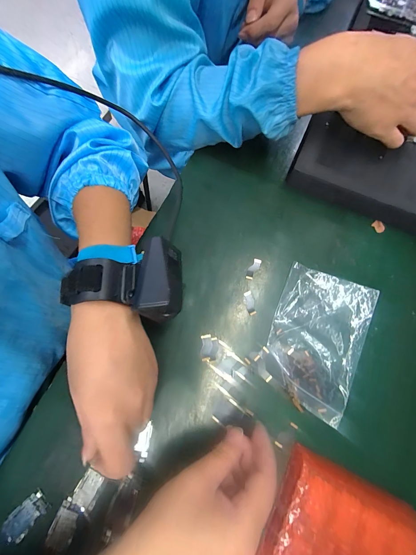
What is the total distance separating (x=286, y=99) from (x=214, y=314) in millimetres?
244

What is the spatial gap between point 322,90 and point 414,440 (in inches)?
16.05

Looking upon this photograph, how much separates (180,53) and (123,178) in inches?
6.33

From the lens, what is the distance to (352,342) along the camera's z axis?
0.274m

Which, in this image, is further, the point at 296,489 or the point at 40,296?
the point at 40,296

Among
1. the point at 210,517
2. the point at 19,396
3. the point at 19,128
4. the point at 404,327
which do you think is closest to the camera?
the point at 210,517

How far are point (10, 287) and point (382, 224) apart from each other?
0.423 meters

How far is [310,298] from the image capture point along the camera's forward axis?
0.289 metres

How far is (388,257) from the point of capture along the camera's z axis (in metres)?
0.314

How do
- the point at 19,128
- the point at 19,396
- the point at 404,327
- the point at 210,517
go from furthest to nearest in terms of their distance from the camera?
the point at 404,327
the point at 19,396
the point at 19,128
the point at 210,517

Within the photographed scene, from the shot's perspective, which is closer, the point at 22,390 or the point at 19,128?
the point at 19,128

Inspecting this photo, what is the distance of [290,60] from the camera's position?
251 mm

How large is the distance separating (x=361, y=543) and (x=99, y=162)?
1.331 ft

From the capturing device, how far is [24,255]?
0.789 ft

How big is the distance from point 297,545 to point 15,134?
39.5cm

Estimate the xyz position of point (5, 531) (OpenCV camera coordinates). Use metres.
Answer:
(-0.179, 0.224, 0.222)

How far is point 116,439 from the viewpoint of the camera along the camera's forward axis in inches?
6.65

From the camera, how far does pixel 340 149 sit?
329mm

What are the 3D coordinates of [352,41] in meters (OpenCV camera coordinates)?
(0.136, -0.223, 0.238)

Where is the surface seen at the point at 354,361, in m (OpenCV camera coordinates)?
(0.156, 0.089, 0.267)

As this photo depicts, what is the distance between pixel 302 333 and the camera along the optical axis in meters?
0.275

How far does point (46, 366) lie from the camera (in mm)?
285

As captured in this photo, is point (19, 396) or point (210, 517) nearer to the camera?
point (210, 517)
